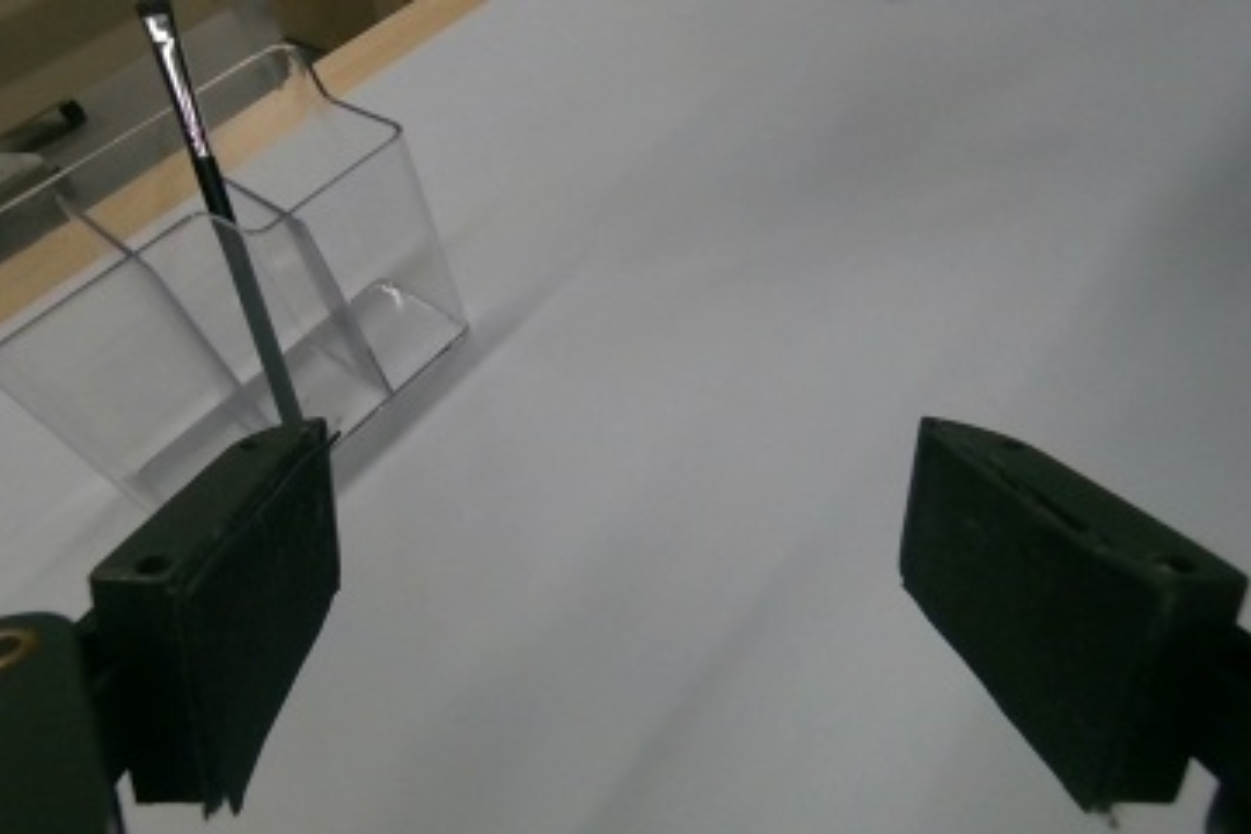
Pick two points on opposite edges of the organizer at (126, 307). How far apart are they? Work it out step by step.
Actual size ≈ 12.3 cm
Edges: (28, 408), (416, 177)
Size in pixels = √((416 - 28)² + (408 - 177)²) = 452 px
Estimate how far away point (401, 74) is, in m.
0.429
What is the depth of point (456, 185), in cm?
35.2
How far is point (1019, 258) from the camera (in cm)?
26.3
